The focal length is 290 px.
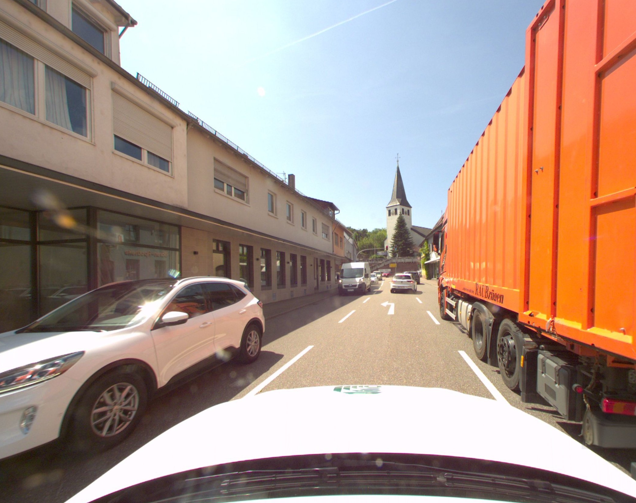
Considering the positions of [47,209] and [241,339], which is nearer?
[241,339]

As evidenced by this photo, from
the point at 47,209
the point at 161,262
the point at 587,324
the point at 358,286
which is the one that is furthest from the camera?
the point at 358,286

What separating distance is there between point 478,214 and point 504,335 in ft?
7.09

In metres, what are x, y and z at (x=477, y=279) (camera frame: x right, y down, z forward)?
(2.91, 0.50, 5.04)

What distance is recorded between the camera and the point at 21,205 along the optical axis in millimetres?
7875

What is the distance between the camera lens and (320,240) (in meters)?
25.5

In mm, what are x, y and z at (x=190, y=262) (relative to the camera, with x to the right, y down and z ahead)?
(-4343, 426, 10884)

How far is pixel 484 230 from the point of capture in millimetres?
4534

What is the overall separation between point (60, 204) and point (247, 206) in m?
7.54

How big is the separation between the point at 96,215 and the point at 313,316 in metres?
7.07

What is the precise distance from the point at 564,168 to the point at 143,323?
453 centimetres

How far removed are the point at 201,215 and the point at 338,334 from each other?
712 cm

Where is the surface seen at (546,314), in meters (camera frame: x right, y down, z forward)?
(1.91, 0.52, 2.21)

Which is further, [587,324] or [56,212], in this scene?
[56,212]

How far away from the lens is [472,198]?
5421mm

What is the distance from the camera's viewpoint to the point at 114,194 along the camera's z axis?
7057 mm

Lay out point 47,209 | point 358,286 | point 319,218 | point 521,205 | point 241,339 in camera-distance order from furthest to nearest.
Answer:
point 319,218, point 358,286, point 47,209, point 241,339, point 521,205

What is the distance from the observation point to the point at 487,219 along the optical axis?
14.8 ft

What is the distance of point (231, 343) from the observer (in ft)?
16.1

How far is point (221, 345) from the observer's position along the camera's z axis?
15.4 feet

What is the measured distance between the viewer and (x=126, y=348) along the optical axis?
3200 millimetres

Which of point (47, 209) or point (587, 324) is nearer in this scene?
point (587, 324)

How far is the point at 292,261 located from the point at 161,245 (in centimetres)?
1043
